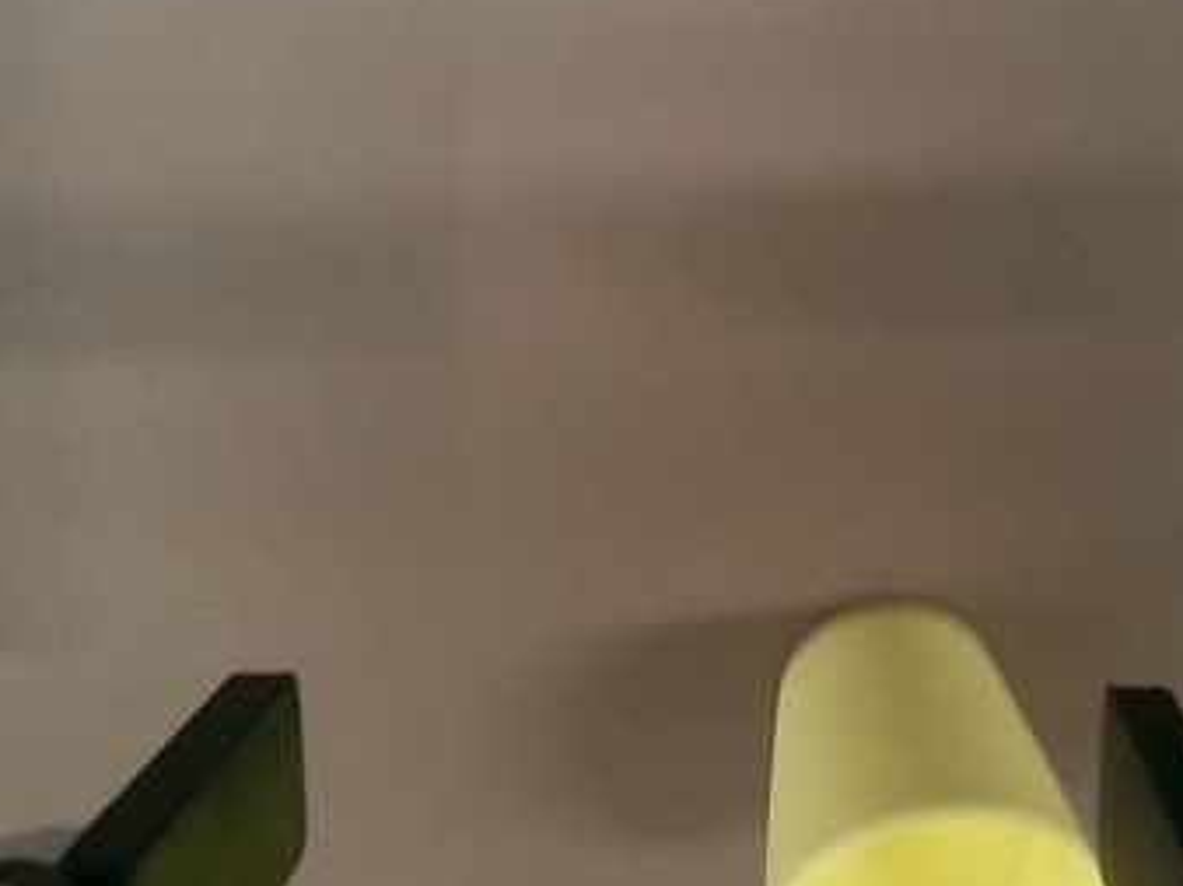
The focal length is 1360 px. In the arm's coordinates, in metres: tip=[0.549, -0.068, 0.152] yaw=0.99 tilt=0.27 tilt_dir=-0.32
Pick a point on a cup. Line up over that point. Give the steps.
Cup: pixel (925, 863)
Where the gripper would land: (694, 282)
Offset right in the picture ≈ 0.050 m
Offset up in the picture ≈ -0.140 m
Picture right, in the arm's axes = (cos(yaw), sin(yaw)) = (cos(0.99), sin(0.99)) = (0.549, 0.836)
Picture up, in the arm's axes = (-sin(yaw), cos(yaw)) = (-0.836, 0.549)
Move = offset right × picture right + offset up × picture up = 0.050 × (0.549, 0.836) + (-0.140) × (-0.836, 0.549) = (0.144, -0.035) m
Target = tip + move = (0.549, -0.068) + (0.144, -0.035) = (0.693, -0.103) m
Distance to move = √(0.144² + (-0.035)²) = 0.148 m
Lined up before the move (within 0.02 m)? 0.148 ≥ 0.02, so no
